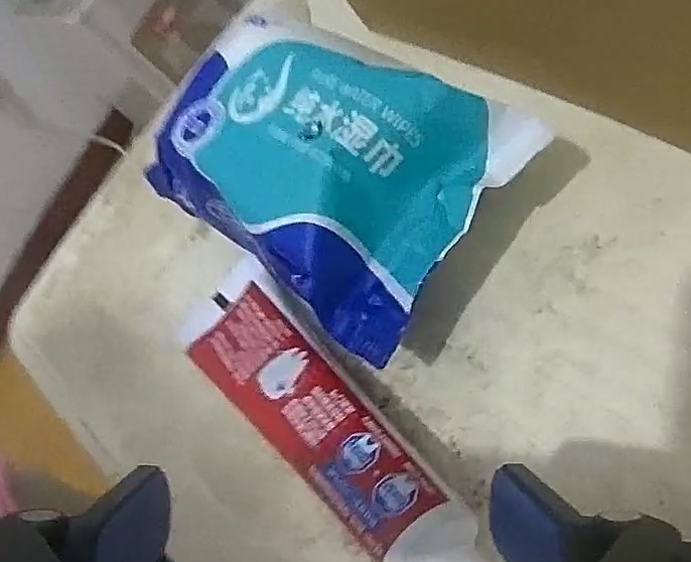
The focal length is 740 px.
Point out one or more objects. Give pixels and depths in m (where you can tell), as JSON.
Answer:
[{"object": "open cardboard box", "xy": [640, 14], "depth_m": 0.166}, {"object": "red toothpaste tube", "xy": [318, 418]}]

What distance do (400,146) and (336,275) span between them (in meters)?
0.037

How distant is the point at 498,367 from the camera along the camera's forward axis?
7.90 inches

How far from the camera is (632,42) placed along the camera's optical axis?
178mm

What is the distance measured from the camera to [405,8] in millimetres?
252

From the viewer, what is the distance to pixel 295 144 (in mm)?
195

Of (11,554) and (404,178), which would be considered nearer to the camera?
(11,554)

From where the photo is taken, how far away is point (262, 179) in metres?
0.198

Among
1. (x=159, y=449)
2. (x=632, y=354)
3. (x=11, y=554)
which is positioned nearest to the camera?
(x=11, y=554)

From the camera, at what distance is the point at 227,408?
0.249m

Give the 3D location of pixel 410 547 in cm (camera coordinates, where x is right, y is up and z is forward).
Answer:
(1.7, -7.0, 18.8)

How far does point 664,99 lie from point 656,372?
0.074m

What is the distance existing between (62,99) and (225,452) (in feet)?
3.878

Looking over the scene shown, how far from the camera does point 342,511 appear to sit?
200mm

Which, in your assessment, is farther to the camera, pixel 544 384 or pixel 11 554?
pixel 544 384

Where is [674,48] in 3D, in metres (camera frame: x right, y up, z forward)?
(0.082, 0.058, 0.168)

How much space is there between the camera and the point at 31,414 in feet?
3.970

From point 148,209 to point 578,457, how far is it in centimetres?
21.0
